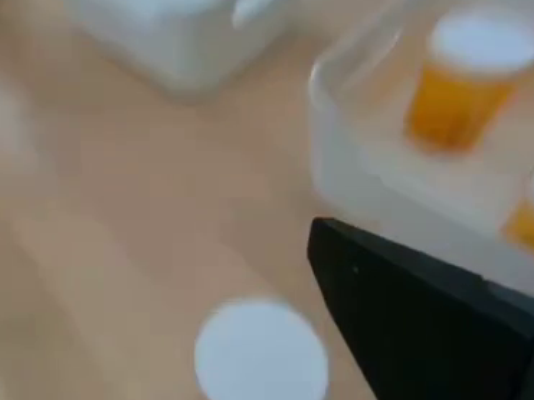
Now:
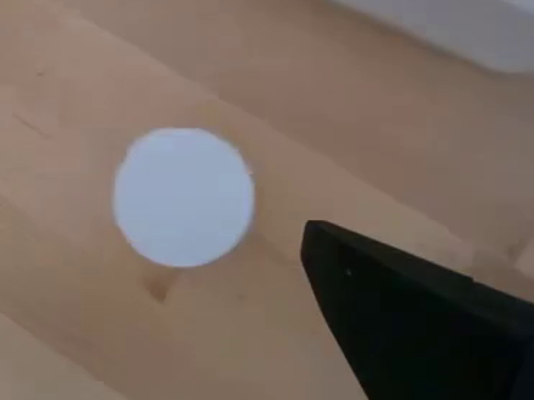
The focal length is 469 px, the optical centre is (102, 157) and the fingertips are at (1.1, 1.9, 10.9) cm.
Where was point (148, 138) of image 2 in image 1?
[232, 309]
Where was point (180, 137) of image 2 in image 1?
[260, 310]
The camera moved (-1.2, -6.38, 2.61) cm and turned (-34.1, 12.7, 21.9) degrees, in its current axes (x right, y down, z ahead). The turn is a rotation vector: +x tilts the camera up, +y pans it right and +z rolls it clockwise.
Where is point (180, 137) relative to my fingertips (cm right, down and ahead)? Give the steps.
Same point in image 1: (260, 310)
Lens distortion: small
Without the rotation = (260, 310) rotated by (34.1, -12.7, -21.9) degrees = (142, -22)
Disparity in y = -22 - 137 = -159 px
Pixels from centre = -22 - 157 = -179 px
Depth = (focal length · move down - pixels from centre · move ahead) / disparity = (469 · (-6.38) - (-179) · 2.61) / (-159) = (-2992.22 - (-467.19)) / (-159) = -2525.03 / (-159) = 15.9 cm
Right of the camera = (x - centre x) · depth / focal length = (180 - 102) · 15.9 / 469 = 2.6 cm
Down from the camera = (y - centre y) · depth / focal length = (137 - 157) · 15.9 / 469 = -0.7 cm
Offset = (right, down, depth) - fingertips = (2.6, -0.7, 15.9) - (1.1, 1.9, 10.9) = (1.5, -2.6, 5.0) cm
Between the fingers? no
